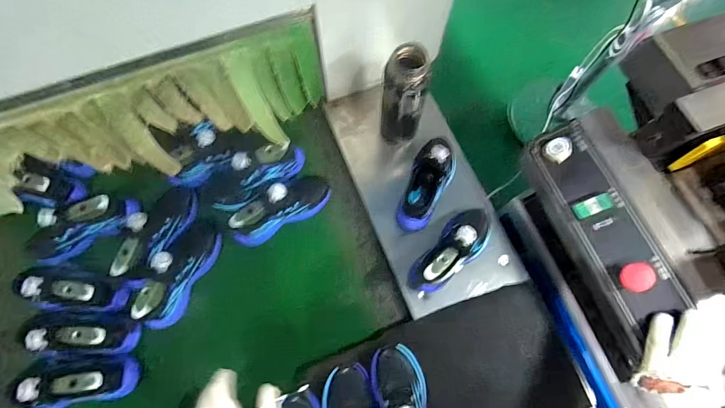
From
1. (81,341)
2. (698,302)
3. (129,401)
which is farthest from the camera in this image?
(129,401)

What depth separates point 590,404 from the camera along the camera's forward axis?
0.617 metres

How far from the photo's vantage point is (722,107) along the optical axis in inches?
20.37

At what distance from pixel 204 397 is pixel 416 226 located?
1.431 ft

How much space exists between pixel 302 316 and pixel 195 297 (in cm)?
21.6

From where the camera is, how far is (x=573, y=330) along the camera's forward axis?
77.5cm

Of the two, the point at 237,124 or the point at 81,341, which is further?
the point at 237,124

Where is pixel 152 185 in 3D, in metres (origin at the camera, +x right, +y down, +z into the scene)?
(-0.439, -0.038, 0.754)

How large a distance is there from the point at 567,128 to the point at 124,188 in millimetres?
881

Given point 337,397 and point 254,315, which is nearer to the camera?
point 337,397

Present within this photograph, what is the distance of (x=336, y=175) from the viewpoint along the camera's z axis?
78.9 cm

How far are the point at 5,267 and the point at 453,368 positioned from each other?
0.888 m

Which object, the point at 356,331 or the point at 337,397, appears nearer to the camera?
the point at 337,397

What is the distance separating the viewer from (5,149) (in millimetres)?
608

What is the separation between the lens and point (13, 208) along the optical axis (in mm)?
698

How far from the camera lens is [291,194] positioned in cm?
69.5

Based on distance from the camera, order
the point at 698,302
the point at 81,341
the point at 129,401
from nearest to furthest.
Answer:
1. the point at 698,302
2. the point at 81,341
3. the point at 129,401

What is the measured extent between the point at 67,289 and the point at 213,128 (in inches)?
15.10

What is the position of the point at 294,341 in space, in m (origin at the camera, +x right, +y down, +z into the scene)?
(-0.130, 0.263, 0.690)

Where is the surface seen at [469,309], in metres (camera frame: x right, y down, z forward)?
(0.202, 0.199, 0.681)

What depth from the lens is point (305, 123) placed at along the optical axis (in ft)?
2.727

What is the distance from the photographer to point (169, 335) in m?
0.685

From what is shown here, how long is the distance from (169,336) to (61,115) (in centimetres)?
42.5
